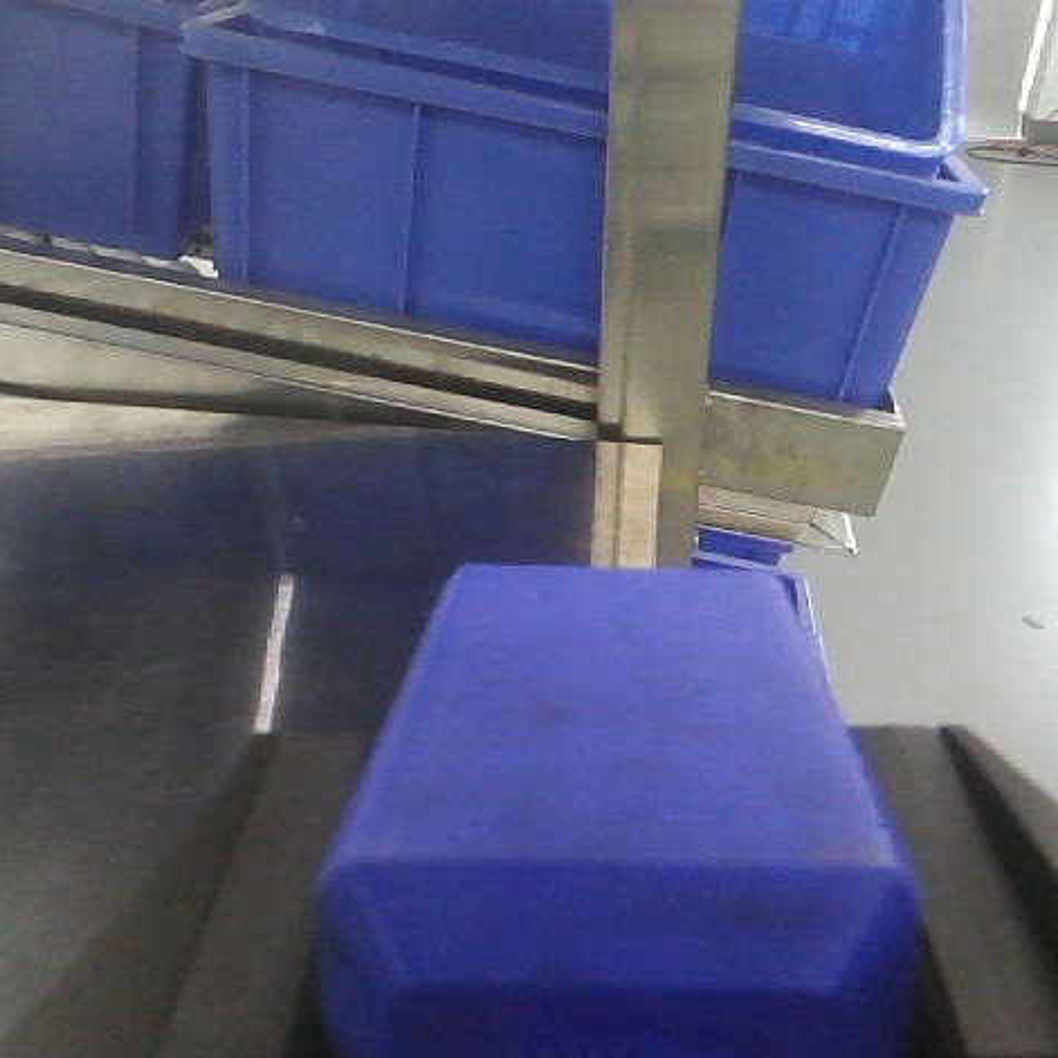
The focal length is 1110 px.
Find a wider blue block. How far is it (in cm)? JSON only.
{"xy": [616, 859], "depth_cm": 7.3}
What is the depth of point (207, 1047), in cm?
7.1
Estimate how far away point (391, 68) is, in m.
0.629
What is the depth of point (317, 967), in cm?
7.8
